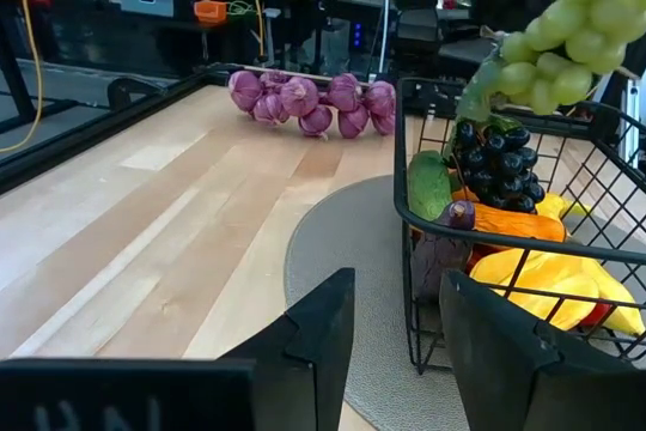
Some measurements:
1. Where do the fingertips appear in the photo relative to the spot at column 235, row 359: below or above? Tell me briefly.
The fingertips appear above the spot at column 235, row 359 in the photo.
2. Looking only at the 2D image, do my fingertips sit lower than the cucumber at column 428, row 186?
Yes.
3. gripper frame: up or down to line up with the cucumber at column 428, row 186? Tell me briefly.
Go down.
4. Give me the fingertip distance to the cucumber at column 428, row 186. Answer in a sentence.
The separation between the fingertips and the cucumber at column 428, row 186 measures 0.232 m.
